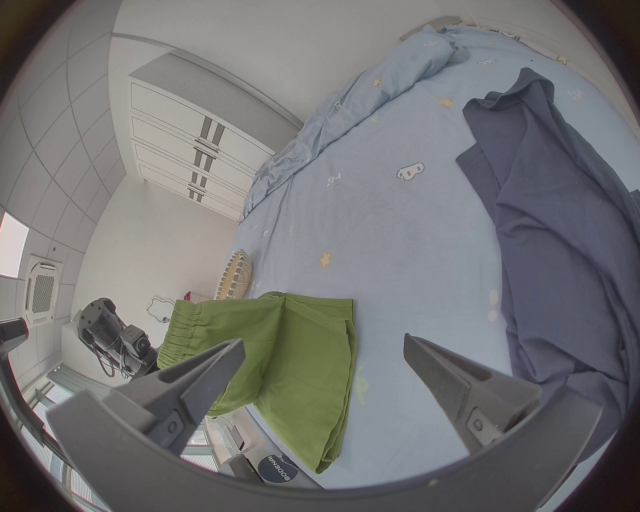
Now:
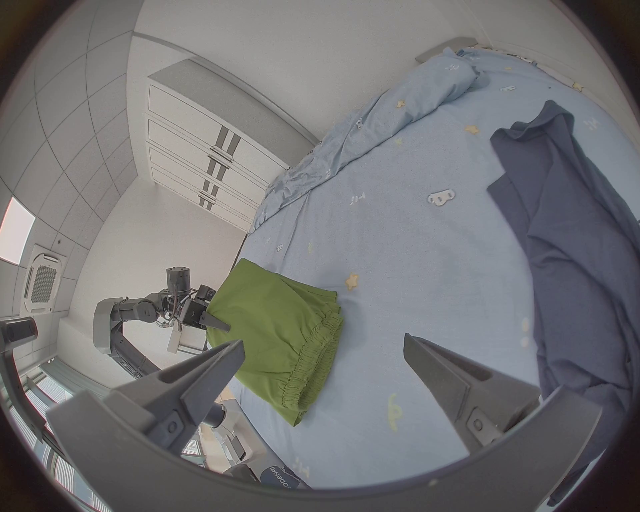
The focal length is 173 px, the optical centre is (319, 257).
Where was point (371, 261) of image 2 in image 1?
[342, 239]
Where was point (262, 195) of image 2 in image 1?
[250, 183]
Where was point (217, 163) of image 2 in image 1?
[203, 154]
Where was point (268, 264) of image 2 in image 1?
[254, 250]
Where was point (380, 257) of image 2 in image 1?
[351, 234]
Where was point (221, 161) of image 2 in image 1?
[207, 151]
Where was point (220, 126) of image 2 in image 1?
[204, 117]
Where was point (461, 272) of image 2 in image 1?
[426, 244]
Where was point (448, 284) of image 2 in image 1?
[414, 257]
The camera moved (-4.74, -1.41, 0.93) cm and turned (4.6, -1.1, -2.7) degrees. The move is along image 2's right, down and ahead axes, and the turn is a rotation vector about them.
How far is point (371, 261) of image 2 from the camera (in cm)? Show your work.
Match in image 1: (342, 239)
Lens distortion: small
Without the rotation = (342, 239) rotated by (-4.6, 1.1, 2.7) degrees = (346, 254)
Parallax in x = 346 - 371 = -25 px
Pixels from centre = 346 - 319 = 27 px
Depth = (focal length * move right - pixels from centre * move ahead) / parallax = (173 * (-4.74) - 27 * 0.93) / (-25) = (-820.02 - 25.11) / (-25) = -845.13 / (-25) = 33.8 cm
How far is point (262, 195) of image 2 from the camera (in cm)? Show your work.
Match in image 1: (250, 183)
Lens distortion: too large to triangulate
Estimated depth: about 173.3 cm
